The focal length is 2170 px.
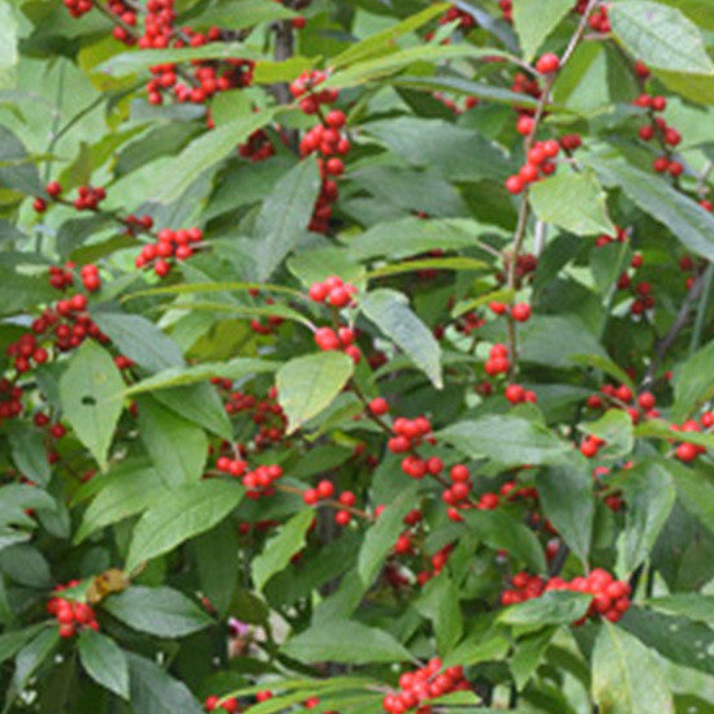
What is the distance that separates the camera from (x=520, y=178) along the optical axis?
108 centimetres

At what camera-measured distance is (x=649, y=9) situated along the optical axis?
3.55 ft

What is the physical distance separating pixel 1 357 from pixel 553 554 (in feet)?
1.10

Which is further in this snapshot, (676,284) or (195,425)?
(676,284)

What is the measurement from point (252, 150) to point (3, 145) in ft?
0.50

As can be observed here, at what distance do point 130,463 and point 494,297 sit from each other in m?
0.25

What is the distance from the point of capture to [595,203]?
1033 mm

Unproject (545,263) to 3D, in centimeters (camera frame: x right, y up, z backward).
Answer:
(12, 6, -136)

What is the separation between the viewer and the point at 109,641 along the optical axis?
1.13 meters

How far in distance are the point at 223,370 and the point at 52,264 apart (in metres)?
0.24

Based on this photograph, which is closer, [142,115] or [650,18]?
[650,18]

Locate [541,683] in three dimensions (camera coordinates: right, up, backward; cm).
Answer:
(12, -22, -145)

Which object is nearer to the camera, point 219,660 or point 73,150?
point 219,660

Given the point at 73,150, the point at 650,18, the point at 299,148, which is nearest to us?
the point at 650,18

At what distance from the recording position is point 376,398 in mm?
1124

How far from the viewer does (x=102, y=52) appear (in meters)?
1.35

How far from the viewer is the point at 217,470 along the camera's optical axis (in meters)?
1.23

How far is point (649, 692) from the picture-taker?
40.6 inches

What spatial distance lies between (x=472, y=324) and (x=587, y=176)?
25 cm

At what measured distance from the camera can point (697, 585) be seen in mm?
1282

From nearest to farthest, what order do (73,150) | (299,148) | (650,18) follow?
1. (650,18)
2. (299,148)
3. (73,150)

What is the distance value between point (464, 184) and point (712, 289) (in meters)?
0.18

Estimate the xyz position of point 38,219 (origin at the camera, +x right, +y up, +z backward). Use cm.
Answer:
(-19, 8, -127)
